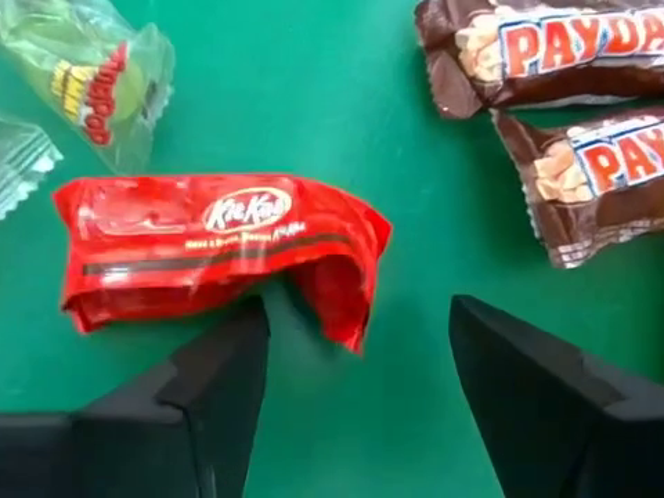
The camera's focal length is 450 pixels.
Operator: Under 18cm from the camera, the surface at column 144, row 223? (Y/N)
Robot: Y
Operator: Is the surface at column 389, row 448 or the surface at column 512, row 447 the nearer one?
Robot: The surface at column 512, row 447 is closest.
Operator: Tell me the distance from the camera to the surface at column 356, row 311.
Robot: About 10.1cm from the camera.
